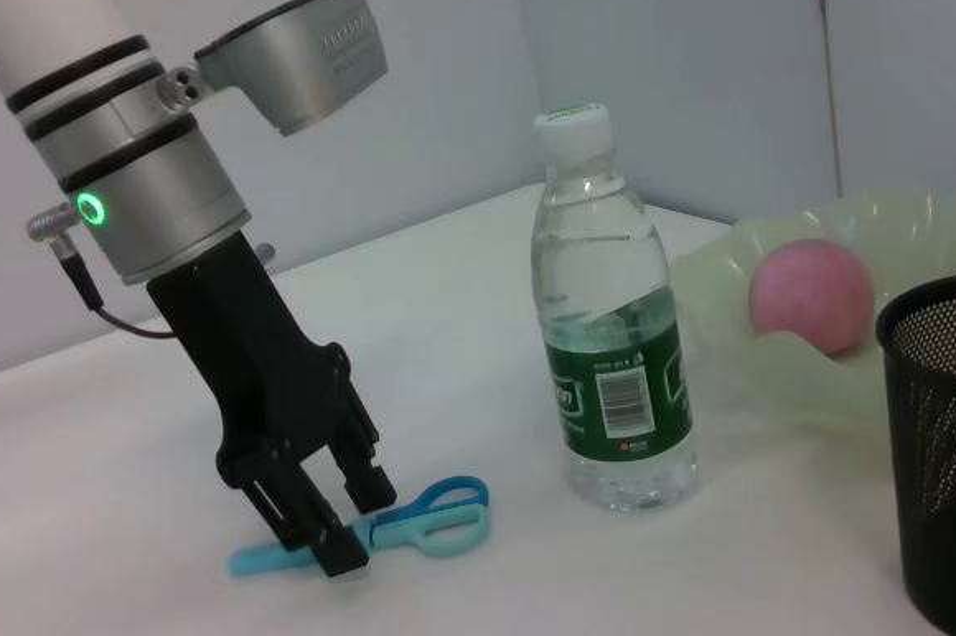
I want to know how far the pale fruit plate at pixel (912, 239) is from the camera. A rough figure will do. 57 centimetres
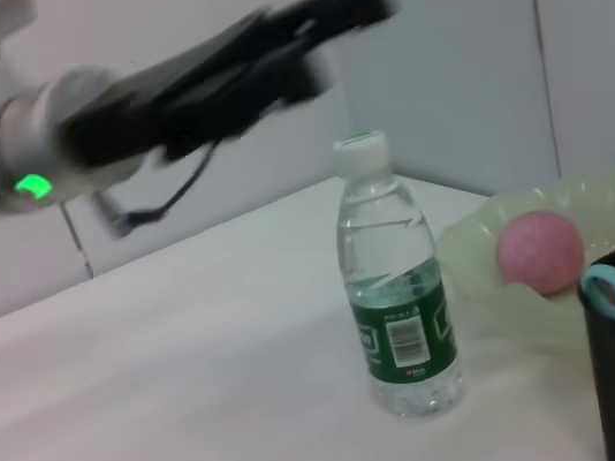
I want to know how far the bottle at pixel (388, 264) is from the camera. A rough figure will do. 41 centimetres
